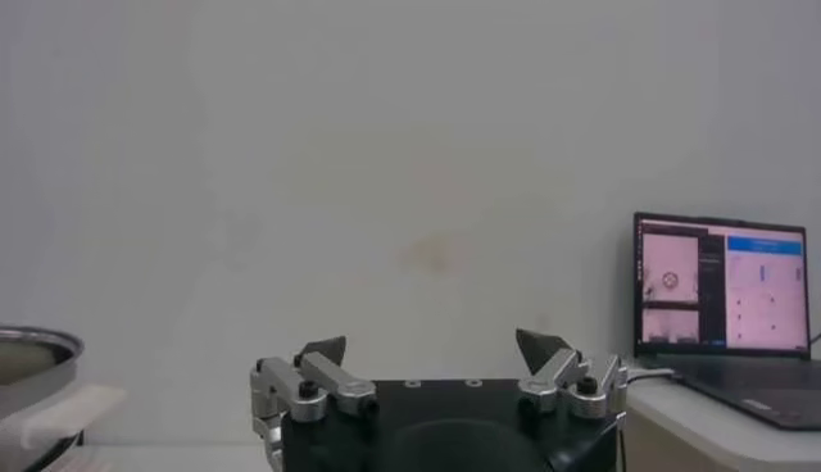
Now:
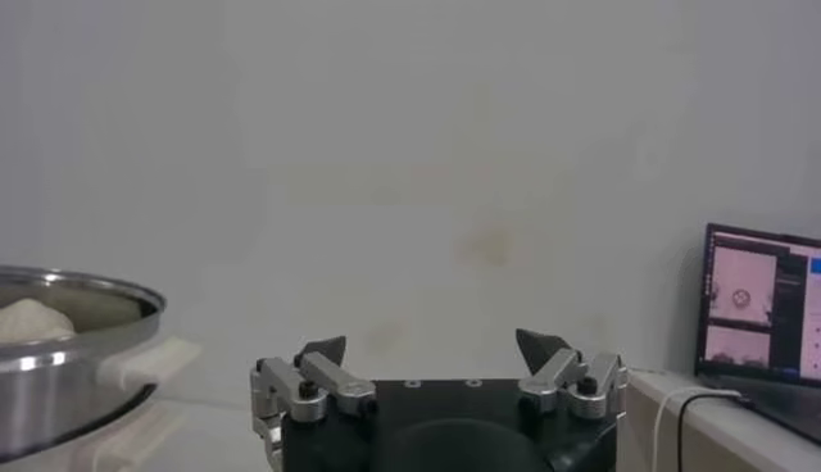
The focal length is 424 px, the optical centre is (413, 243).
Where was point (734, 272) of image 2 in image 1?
[662, 256]
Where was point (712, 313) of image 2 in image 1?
[645, 297]
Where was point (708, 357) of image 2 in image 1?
[645, 338]
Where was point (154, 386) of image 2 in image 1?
[71, 439]
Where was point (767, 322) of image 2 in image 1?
[695, 300]
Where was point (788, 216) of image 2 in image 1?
[704, 199]
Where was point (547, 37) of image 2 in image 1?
[468, 44]
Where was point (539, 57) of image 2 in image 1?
[462, 63]
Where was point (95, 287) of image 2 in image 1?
[1, 338]
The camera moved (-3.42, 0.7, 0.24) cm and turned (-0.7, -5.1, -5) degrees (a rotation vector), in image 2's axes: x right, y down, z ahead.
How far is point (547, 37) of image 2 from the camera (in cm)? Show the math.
Match in image 1: (468, 44)
Lens distortion: small
Without the rotation = (468, 44) rotated by (0.7, 5.1, 5) degrees = (525, 41)
Shift in x = 525 - 547 = -22 px
Pixels from centre = 525 - 413 = 112 px
Depth = (focal length * move right - pixels from centre * move ahead) / shift = (424 * (-3.42) - 112 * 0.24) / (-22) = (-1450.08 - 26.88) / (-22) = -1476.96 / (-22) = 67.1 cm
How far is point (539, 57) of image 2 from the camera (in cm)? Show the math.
Match in image 1: (462, 63)
Lens distortion: small
Without the rotation = (462, 63) rotated by (0.7, 5.1, 5) degrees = (517, 61)
Shift in x = 517 - 539 = -22 px
Pixels from centre = 517 - 413 = 104 px
Depth = (focal length * move right - pixels from centre * move ahead) / shift = (424 * (-3.42) - 104 * 0.24) / (-22) = (-1450.08 - 24.96) / (-22) = -1475.04 / (-22) = 67.0 cm
